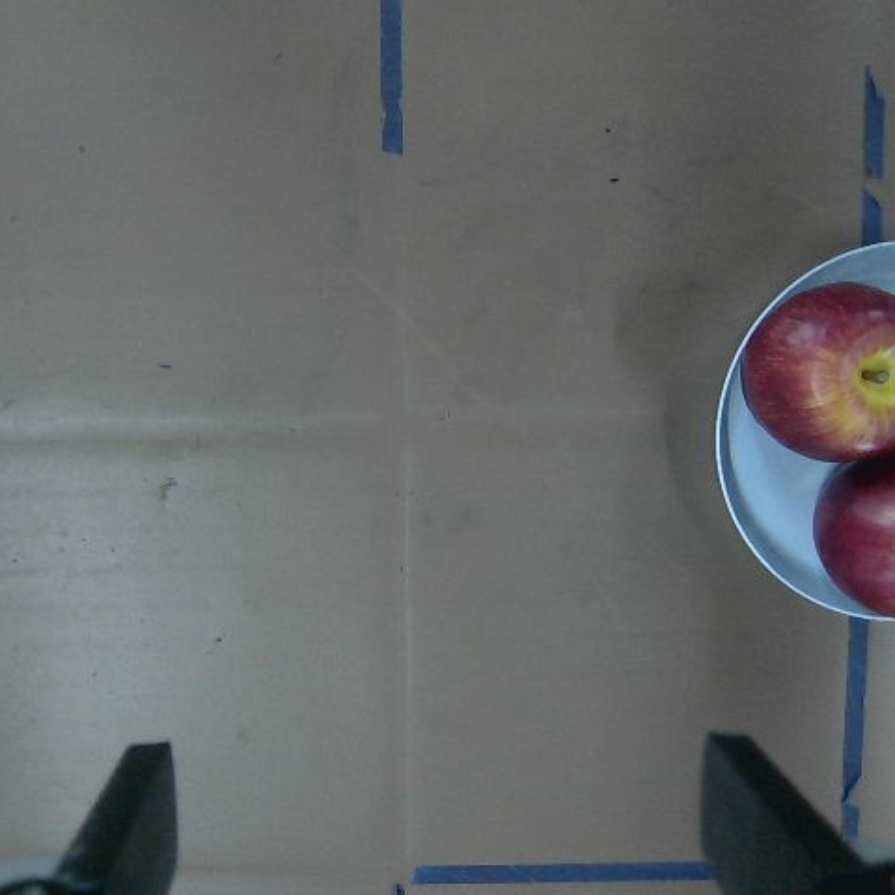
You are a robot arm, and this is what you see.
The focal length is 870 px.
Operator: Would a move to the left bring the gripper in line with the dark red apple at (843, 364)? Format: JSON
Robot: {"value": false}
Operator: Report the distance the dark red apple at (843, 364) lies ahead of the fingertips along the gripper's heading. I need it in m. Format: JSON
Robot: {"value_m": 0.212}
